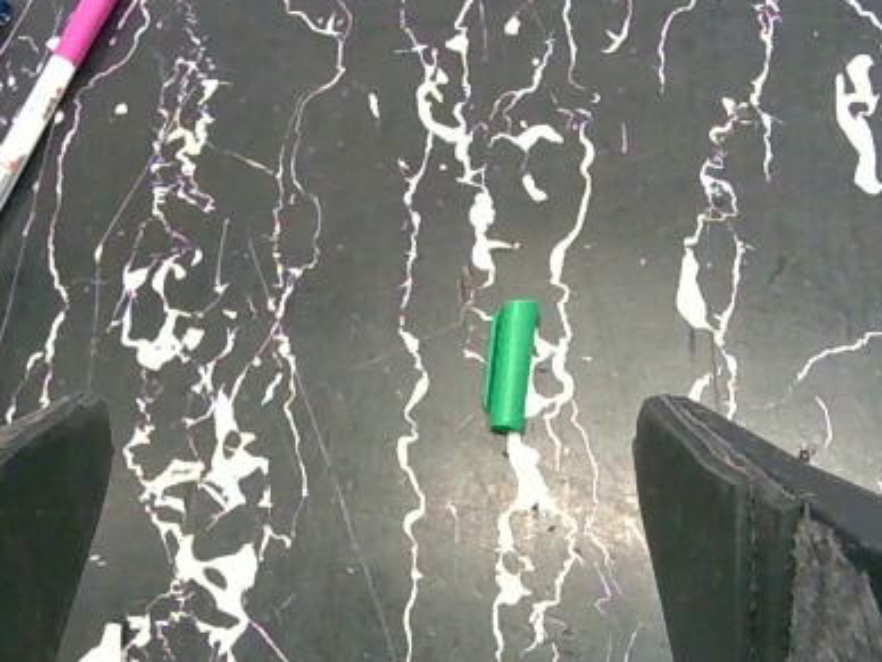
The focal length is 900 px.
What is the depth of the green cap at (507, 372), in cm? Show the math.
Physical size: about 4.3 cm
Edges: (499, 434), (518, 298)
Size in the image = sqrt((518 - 499)^2 + (434 - 298)^2) = 137 px
Depth = focal length * physical size / size in the image = 900 * 4.3 / 137 = 28.2 cm
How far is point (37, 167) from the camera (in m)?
0.348
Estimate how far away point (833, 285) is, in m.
0.281
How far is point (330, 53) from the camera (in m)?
0.342
